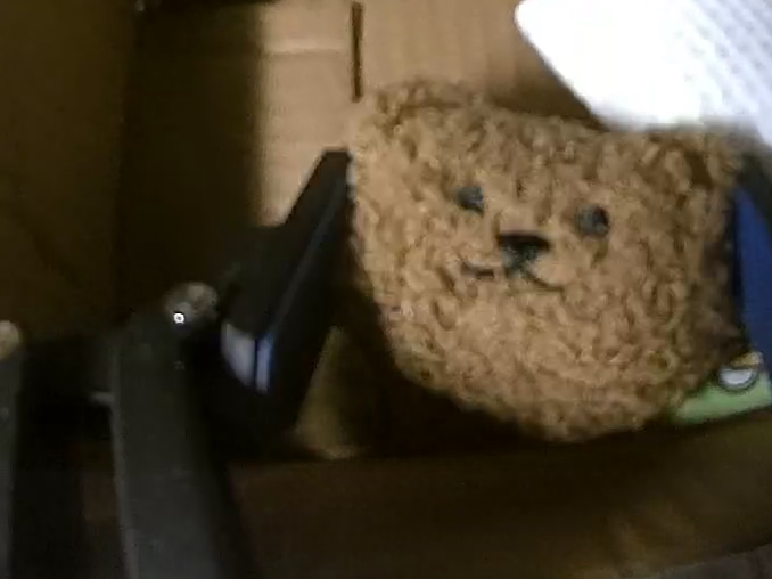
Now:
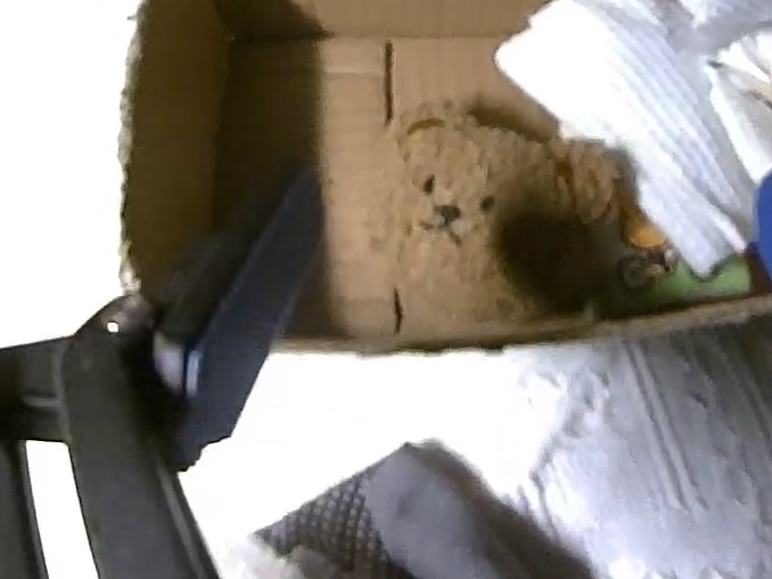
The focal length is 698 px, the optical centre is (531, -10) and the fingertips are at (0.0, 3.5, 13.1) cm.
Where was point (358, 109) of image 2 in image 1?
[314, 104]
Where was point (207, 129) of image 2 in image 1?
[99, 143]
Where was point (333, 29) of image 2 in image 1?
out of view
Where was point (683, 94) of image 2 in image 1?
out of view
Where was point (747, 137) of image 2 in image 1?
out of view
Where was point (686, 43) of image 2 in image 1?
out of view
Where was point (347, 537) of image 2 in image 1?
out of view
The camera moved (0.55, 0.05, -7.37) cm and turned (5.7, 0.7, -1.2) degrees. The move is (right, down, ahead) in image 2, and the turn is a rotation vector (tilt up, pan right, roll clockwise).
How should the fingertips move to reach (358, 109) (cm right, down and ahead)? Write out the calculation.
Same point in image 1: (314, 104)
Lens distortion: small
With the camera's turn undone = (314, 104) rotated by (-5.7, -0.7, 1.2) degrees = (297, 172)
Shift in y = 172 - 109 = 63 px
Pixels from centre = 172 - (-10) = 182 px
Depth = (focal length * move down - pixels from centre * move ahead) / shift = (698 * 0.05 - 182 * (-7.37)) / 63 = (34.9 - (-1341.34)) / 63 = 1376.24 / 63 = 21.8 cm
Right of the camera: about -5.6 cm
Down from the camera: about 3.8 cm
Offset = (right, down, depth) - fingertips = (-5.6, 3.8, 21.8) - (0.0, 3.5, 13.1) = (-5.6, 0.3, 8.7) cm
Between the fingers? no
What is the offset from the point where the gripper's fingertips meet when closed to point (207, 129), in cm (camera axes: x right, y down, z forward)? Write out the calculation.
Same point in image 1: (99, 143)
Lens distortion: too large to triangulate
Depth by eye: about 19.4 cm
Right of the camera: about -9.9 cm
Down from the camera: about 4.2 cm
Offset = (right, down, depth) - fingertips = (-9.9, 4.2, 19.4) - (0.0, 3.5, 13.1) = (-9.9, 0.7, 6.3) cm
Between the fingers? no
